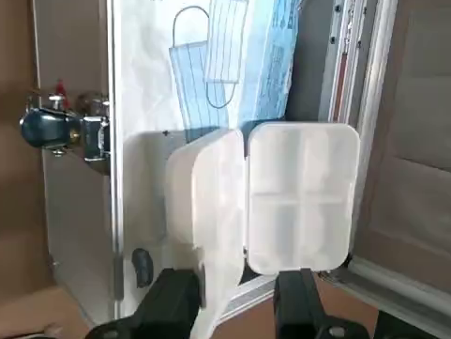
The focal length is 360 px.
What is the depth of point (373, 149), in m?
0.276
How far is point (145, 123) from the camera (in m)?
0.189
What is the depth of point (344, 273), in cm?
29.7
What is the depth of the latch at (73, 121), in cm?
15.8
